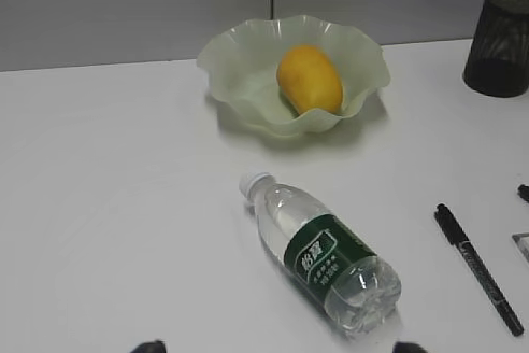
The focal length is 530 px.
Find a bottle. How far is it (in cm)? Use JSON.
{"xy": [356, 287], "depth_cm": 38.1}
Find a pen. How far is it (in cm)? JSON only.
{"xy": [456, 237], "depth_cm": 46.7}
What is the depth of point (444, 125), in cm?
59.2
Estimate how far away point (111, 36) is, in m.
0.667
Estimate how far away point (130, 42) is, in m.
0.677
